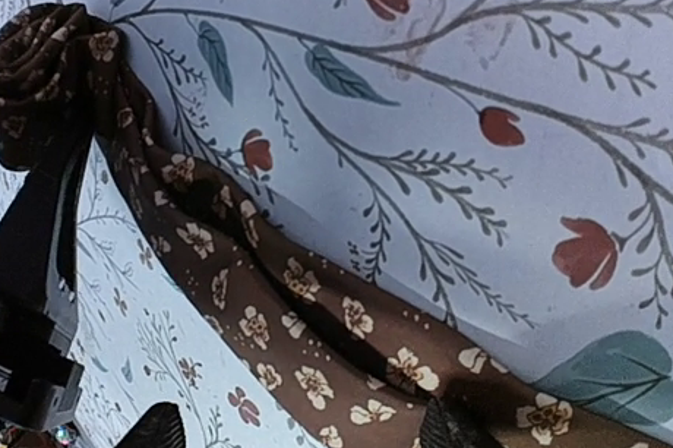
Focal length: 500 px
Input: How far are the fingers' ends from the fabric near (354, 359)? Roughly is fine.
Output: 2 cm in a straight line.
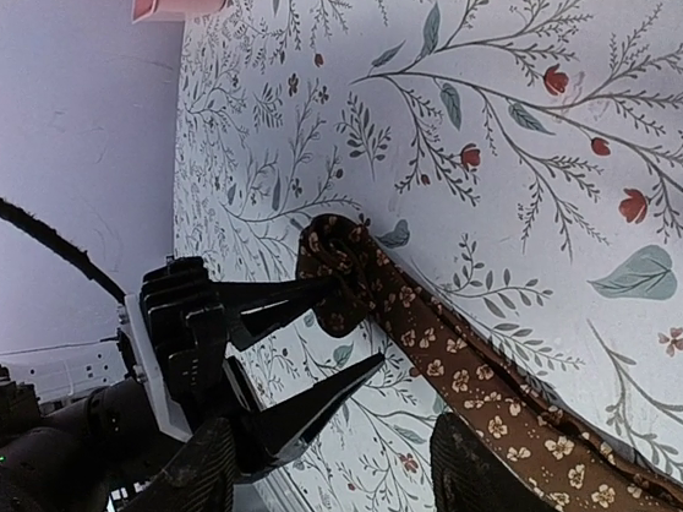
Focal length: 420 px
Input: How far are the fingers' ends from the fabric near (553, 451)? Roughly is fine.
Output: 11 cm in a straight line.
